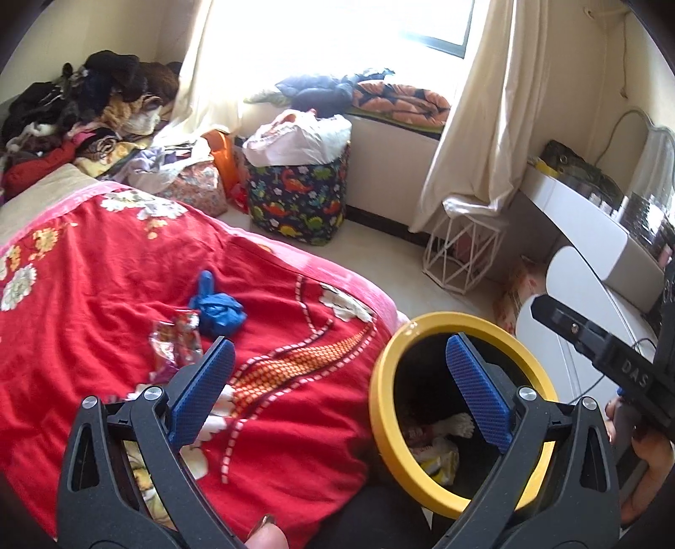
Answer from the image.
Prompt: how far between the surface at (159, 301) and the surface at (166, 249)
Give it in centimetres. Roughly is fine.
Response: around 9 cm

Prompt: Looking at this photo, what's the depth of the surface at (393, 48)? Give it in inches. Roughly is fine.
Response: around 44 in

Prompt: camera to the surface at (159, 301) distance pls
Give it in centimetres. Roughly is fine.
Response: around 27 cm

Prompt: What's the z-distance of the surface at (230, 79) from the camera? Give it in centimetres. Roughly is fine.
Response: around 122 cm

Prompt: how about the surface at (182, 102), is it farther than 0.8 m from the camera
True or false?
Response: true

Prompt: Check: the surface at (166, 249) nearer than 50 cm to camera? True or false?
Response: true

